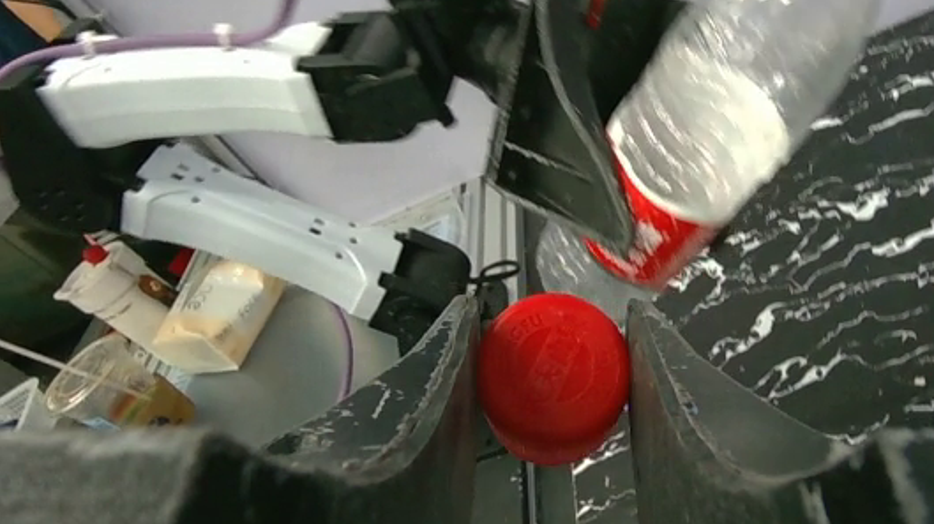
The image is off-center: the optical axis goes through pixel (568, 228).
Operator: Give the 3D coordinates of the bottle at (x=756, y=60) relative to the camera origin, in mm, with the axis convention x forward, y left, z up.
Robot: [235, -64, 57]
